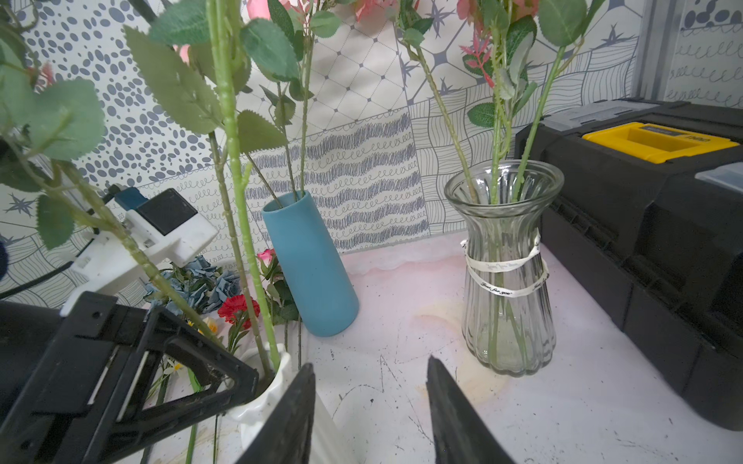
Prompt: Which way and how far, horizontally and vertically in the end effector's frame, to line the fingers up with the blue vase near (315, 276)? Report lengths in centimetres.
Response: 7.8 centimetres left; 14.1 centimetres down.

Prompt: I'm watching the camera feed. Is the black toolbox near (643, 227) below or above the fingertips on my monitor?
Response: Above.

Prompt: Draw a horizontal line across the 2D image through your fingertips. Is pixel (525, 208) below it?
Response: No.

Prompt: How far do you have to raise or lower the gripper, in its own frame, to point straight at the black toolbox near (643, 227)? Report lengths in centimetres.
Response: 2.1 centimetres down.

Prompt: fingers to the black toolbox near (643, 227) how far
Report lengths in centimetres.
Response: About 30.0 centimetres.

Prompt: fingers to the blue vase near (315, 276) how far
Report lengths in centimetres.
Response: About 29.3 centimetres.

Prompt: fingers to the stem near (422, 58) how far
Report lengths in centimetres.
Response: About 29.3 centimetres.

